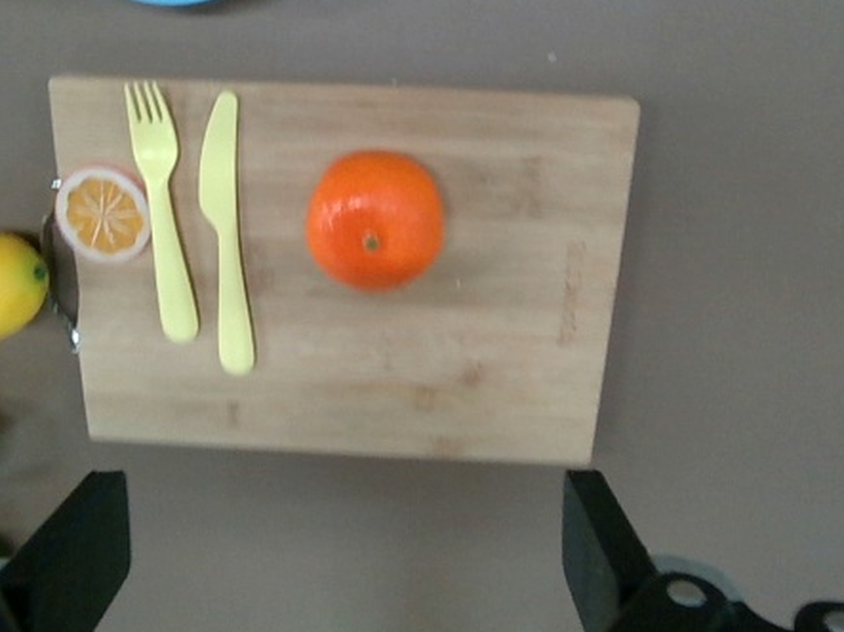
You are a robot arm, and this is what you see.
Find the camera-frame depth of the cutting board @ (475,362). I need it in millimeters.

~457 millimeters

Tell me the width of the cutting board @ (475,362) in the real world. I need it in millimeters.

~284 millimeters

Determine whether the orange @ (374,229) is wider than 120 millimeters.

no

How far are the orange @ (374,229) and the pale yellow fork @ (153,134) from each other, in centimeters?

~14 centimeters

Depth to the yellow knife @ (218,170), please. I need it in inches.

~17 inches

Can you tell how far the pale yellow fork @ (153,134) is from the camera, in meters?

~0.41 meters

